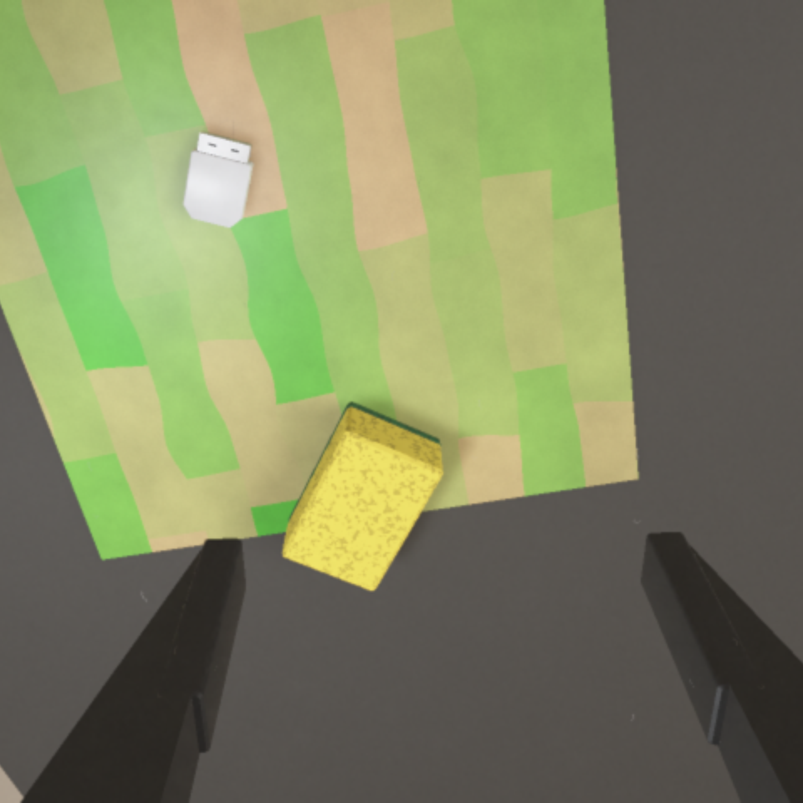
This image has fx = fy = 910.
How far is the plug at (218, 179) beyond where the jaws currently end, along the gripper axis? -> 29.6 cm
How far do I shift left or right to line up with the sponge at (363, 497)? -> 2.3 cm left
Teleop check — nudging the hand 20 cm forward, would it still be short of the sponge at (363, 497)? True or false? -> True
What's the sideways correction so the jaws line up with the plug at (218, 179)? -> 9.1 cm left
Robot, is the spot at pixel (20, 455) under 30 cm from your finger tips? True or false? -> False
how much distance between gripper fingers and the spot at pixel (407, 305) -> 30.9 cm
